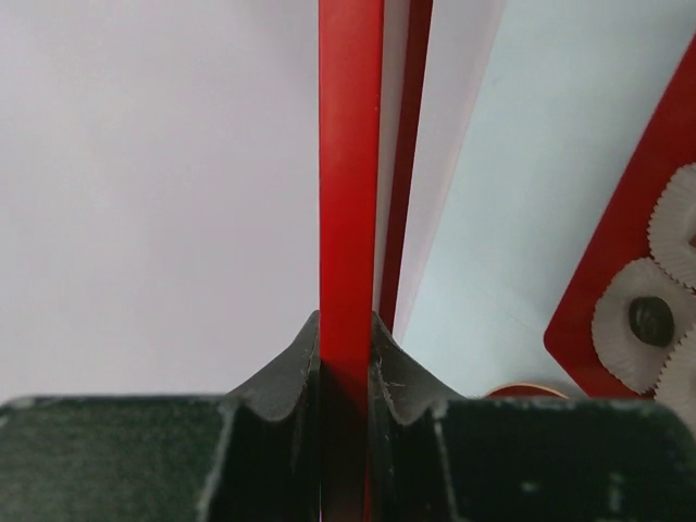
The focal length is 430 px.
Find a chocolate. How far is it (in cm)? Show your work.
Location: (650, 320)
Opposite edges: (651, 296), (651, 345)
Span in pixels = 345 - 296 = 49 px
Physical span ≈ 3.5 cm
Distance from the camera = focal length * physical span / span in pixels = 430 * 3.5 / 49 = 30.7 cm
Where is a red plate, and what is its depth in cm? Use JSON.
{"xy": [666, 149], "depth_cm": 27.5}
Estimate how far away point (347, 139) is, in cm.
8.2
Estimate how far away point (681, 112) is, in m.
0.265
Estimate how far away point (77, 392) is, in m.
0.700
